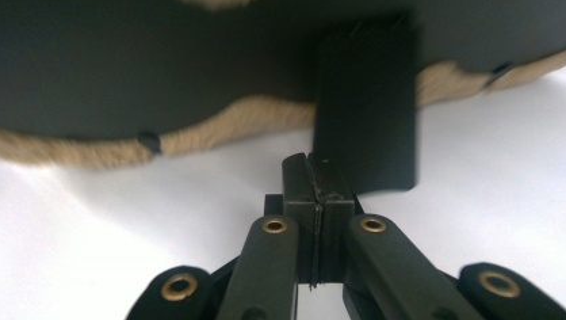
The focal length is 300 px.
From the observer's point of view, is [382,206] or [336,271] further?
[382,206]

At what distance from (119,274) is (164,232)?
23mm

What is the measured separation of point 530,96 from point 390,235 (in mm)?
174

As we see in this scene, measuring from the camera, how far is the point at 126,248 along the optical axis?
0.412ft

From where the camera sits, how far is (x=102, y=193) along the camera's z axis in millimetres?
139

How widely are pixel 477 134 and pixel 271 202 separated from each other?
13.4 cm

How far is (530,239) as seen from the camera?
13.0cm

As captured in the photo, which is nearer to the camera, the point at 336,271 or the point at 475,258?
the point at 336,271

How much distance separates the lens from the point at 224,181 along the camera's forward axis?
144 mm

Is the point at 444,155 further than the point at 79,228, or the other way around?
the point at 444,155

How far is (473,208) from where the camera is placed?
13.8 centimetres

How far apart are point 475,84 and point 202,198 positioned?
0.536 ft

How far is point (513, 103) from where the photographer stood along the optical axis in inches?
6.83

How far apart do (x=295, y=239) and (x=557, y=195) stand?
14.9 centimetres

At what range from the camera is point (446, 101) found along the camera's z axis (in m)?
0.174

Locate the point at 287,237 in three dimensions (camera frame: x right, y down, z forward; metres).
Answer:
(0.001, 0.018, 0.067)

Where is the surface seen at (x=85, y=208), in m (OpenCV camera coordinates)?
(-0.091, 0.022, 0.135)

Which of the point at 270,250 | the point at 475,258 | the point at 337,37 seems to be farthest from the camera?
the point at 475,258

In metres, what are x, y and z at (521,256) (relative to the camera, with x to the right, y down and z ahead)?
(0.102, 0.041, 0.126)

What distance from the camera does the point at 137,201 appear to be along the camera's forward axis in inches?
5.40

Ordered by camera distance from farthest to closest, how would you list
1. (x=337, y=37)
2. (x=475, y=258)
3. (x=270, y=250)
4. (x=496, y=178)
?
(x=496, y=178), (x=475, y=258), (x=337, y=37), (x=270, y=250)

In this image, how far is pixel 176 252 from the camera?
0.410 feet

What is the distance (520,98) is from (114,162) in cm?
23.1
